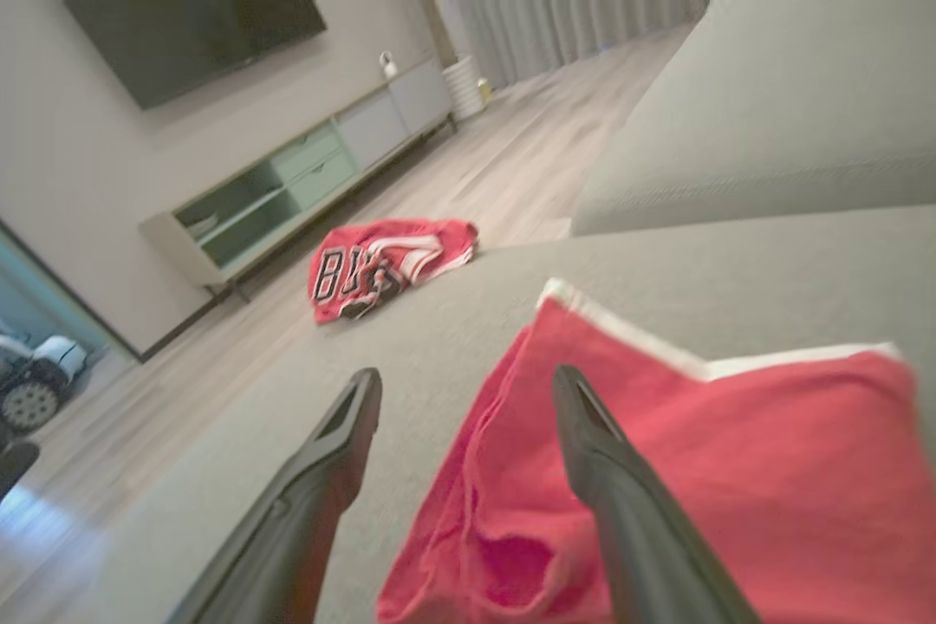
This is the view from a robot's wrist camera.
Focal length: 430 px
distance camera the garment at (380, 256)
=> about 46.2 cm
